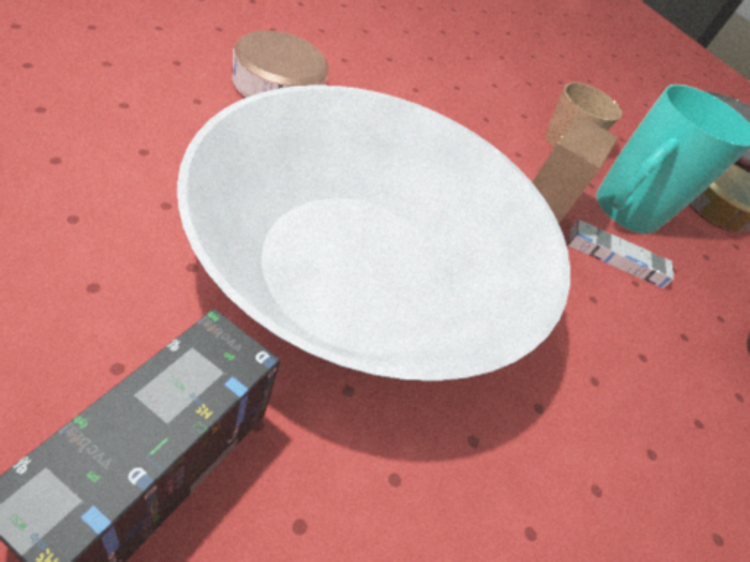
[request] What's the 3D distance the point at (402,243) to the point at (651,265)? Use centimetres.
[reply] 22.6 centimeters
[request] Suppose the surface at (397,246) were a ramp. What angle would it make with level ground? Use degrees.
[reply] 0°
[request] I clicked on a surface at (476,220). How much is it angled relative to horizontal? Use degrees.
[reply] 53°
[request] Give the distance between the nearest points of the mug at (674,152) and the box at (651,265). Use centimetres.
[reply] 2.5 centimeters
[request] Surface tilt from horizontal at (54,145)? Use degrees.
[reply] 0°
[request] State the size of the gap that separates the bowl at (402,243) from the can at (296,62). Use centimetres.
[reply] 6.7 centimeters
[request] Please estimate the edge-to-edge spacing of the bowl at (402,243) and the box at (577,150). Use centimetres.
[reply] 3.0 centimeters
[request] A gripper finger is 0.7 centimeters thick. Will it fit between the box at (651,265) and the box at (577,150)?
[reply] Yes
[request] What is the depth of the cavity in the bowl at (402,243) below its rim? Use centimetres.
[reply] 6.6 centimeters
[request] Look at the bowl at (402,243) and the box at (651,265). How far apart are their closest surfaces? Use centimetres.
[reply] 9.4 centimeters
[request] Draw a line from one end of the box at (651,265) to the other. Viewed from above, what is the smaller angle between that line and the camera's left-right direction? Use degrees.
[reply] 19°
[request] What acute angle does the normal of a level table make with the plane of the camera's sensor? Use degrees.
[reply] 48°
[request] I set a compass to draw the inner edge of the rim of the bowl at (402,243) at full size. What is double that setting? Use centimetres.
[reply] 24.2 centimeters
